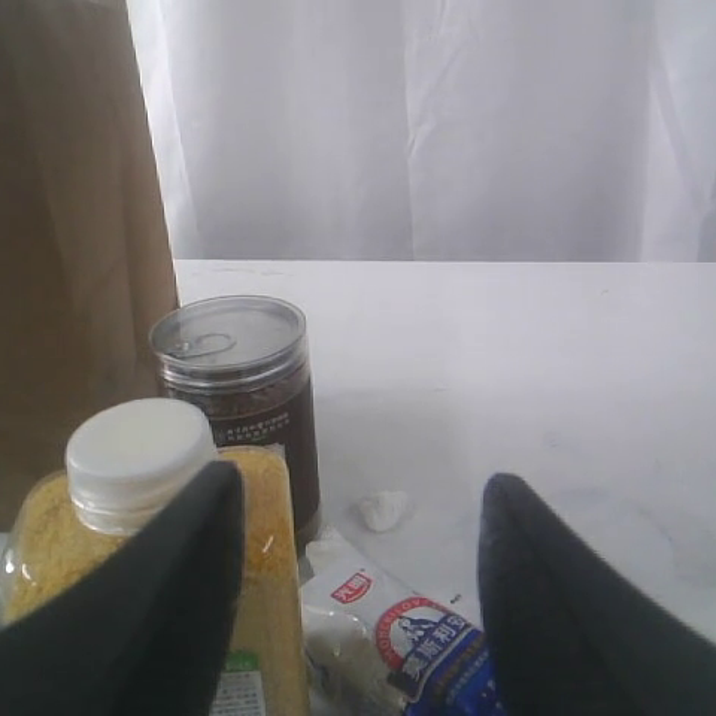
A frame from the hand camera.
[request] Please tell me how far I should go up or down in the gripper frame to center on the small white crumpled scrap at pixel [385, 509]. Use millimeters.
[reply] For the arm to point straight at the small white crumpled scrap at pixel [385, 509], its up/down shift in gripper coordinates is 166 mm down.
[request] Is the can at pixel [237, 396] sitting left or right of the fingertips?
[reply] Should be left.
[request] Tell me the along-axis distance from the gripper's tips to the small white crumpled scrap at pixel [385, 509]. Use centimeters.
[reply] Still 24.5 cm.
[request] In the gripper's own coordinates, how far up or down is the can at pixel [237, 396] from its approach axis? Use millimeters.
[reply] The gripper's vertical error to the can at pixel [237, 396], expressed in its own frame, is 71 mm down.
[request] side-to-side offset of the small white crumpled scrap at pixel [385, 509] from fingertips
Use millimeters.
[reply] 14 mm to the right to line up with the small white crumpled scrap at pixel [385, 509].
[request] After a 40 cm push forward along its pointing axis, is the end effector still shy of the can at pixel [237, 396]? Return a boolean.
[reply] False
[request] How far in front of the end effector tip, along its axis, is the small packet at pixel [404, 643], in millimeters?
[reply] 116 mm forward.
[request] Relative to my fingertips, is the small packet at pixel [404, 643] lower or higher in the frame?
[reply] The small packet at pixel [404, 643] is lower in the frame.
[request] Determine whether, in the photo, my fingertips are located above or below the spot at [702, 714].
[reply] In the photo, the fingertips are above the spot at [702, 714].
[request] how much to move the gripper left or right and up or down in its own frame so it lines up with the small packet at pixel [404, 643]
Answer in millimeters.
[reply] The sideways and vertical offset from the gripper's axis to the small packet at pixel [404, 643] is 17 mm to the right and 136 mm down.
